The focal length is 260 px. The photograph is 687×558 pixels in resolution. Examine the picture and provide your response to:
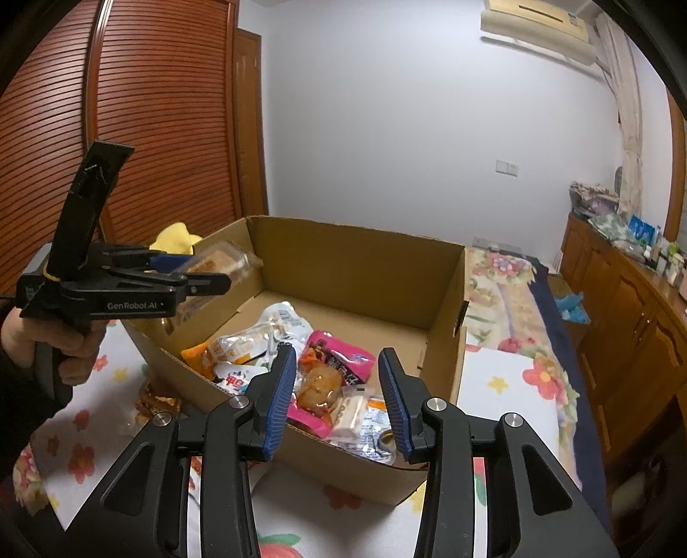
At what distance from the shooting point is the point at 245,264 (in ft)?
0.740

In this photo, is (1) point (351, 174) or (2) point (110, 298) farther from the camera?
(1) point (351, 174)

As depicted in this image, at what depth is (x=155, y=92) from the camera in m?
0.601

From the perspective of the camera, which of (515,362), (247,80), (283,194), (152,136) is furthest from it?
(283,194)

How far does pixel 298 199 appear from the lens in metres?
2.222

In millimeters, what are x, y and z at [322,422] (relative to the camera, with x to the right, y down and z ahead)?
(-12, 120, 206)

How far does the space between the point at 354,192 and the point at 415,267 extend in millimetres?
1852

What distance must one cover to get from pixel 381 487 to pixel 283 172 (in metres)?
2.342

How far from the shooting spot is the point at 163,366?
17.9 centimetres

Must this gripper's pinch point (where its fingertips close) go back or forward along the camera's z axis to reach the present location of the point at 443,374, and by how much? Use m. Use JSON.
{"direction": "forward", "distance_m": 0.027}

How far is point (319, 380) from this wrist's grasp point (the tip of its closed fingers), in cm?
11.5

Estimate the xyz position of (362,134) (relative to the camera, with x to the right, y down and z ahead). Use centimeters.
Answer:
(19.3, -111.0, 173.8)

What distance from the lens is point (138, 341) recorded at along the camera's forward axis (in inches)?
7.36

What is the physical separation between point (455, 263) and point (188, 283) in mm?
259

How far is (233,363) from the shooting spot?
273mm

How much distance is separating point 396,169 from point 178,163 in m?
1.472

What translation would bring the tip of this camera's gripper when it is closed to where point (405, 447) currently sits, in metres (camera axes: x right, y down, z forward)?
(0.020, 0.014, -0.061)

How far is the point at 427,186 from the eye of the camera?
1764 millimetres

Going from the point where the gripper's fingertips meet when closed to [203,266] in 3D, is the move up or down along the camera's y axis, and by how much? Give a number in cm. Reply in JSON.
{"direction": "up", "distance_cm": 5.3}

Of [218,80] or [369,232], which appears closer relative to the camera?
[369,232]

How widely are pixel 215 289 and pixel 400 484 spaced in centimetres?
18.7

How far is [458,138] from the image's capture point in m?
1.488

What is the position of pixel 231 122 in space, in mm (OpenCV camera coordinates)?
(-497, -765, 1006)

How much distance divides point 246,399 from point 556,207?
2.191 metres

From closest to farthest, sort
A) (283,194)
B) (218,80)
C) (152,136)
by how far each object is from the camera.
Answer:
(152,136) < (218,80) < (283,194)

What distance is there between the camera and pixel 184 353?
0.928 ft
